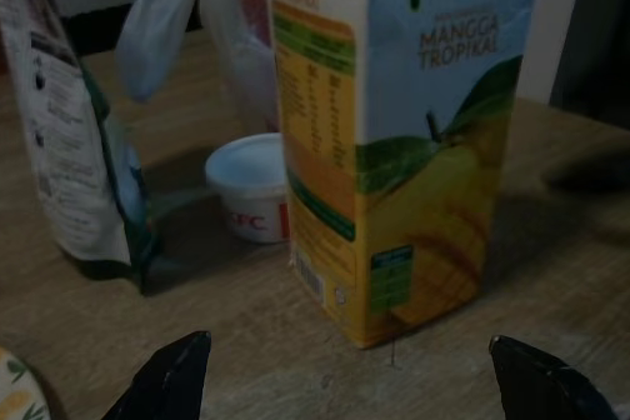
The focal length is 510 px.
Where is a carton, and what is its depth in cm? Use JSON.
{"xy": [399, 65], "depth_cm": 17.0}
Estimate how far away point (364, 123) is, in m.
0.177
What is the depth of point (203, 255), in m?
0.318
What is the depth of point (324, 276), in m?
0.248
